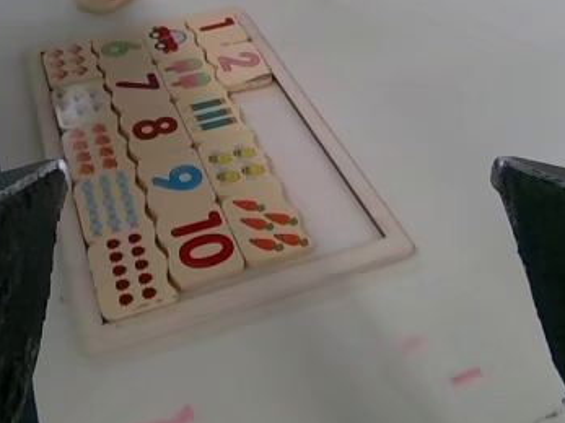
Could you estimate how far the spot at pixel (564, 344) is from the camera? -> 0.091 m, roughly.
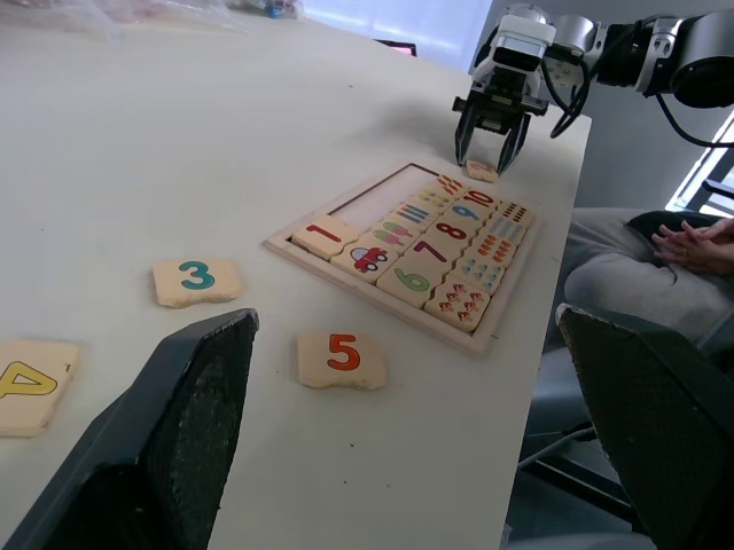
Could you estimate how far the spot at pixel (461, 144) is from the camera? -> 0.430 m, roughly.
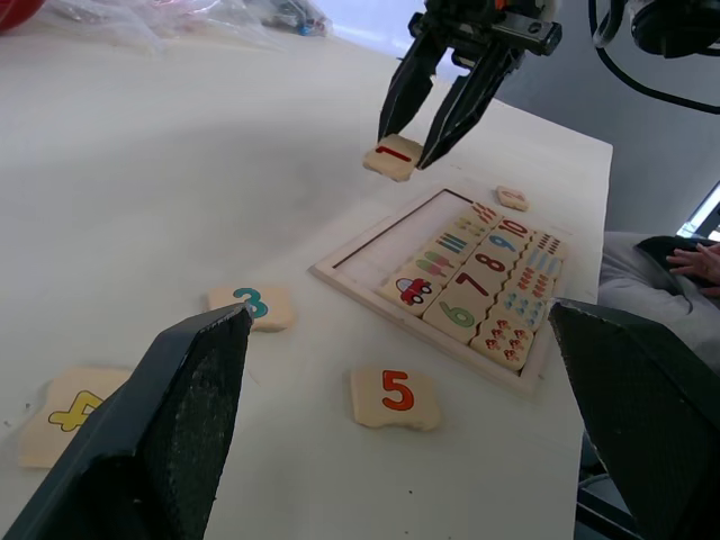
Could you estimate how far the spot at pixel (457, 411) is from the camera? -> 0.192 m, roughly.
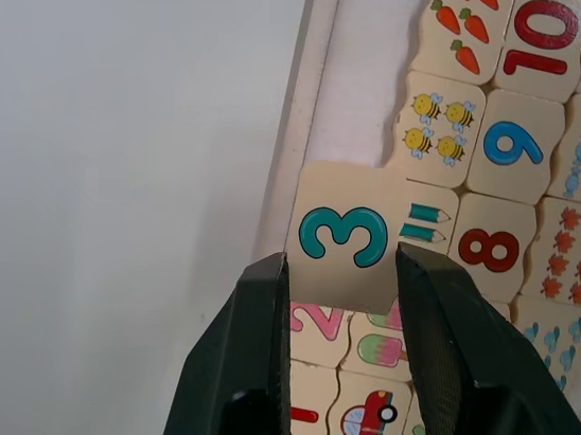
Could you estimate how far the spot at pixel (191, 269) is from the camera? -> 0.155 m, roughly.
